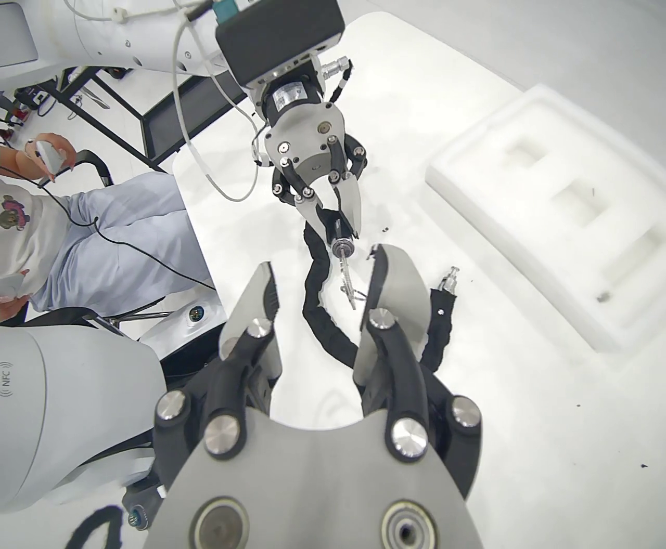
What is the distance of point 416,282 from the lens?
0.322 ft

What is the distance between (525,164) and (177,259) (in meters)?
0.758

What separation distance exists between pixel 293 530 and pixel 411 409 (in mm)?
36

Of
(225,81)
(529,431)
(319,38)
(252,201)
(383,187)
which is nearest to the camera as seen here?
(319,38)

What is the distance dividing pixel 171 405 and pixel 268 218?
0.405 meters

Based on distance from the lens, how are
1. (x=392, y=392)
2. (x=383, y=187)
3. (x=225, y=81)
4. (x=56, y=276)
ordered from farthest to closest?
(x=225, y=81) > (x=56, y=276) > (x=383, y=187) > (x=392, y=392)

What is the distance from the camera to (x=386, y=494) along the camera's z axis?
49 mm

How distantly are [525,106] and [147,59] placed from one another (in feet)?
1.555

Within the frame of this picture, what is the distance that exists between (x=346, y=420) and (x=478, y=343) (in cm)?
19.4

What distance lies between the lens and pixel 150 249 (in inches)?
25.43

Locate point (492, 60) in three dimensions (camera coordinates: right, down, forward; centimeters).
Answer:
(79.2, -95.2, 107.1)

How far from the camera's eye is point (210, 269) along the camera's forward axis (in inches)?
17.95

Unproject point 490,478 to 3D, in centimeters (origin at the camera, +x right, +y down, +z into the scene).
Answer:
(18.6, 23.9, 25.2)

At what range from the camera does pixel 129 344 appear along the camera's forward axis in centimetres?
40.6

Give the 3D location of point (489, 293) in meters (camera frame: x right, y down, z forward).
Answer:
(0.212, 0.038, 0.308)

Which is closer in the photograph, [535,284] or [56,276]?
[535,284]

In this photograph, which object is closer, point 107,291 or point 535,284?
point 535,284

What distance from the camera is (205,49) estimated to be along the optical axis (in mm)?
224

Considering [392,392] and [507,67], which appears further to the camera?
[507,67]

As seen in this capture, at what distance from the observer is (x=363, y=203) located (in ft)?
1.308

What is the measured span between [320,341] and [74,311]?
0.636 meters

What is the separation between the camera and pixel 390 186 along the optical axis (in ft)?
1.291

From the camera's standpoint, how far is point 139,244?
2.114 ft
